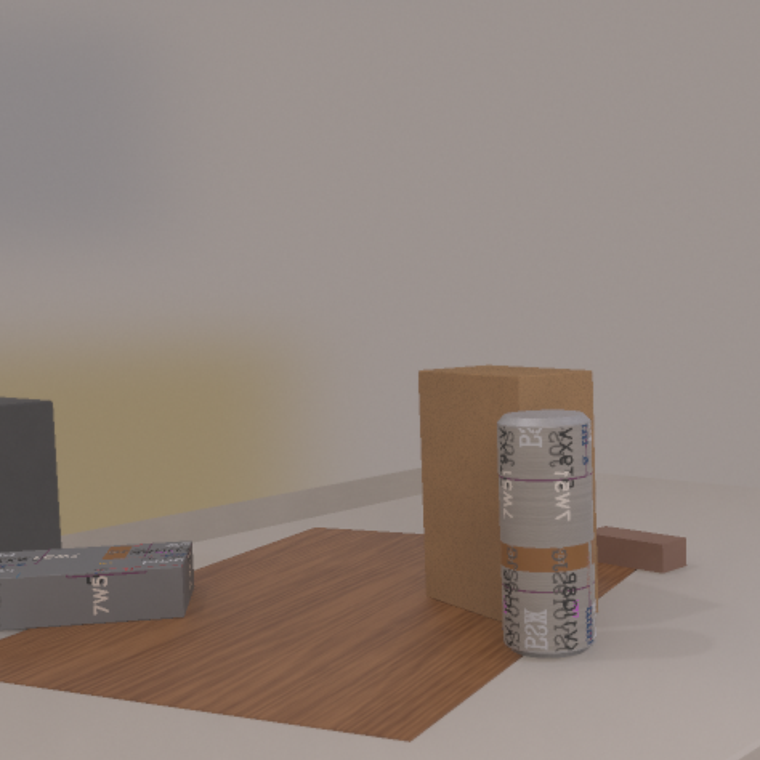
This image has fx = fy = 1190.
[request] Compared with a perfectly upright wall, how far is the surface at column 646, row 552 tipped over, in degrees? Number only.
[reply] 1
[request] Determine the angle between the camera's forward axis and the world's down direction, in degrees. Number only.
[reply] 86
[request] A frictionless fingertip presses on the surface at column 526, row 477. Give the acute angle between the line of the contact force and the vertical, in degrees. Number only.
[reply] 90
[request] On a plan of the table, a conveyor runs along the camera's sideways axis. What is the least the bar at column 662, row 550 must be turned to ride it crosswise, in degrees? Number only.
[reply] 41
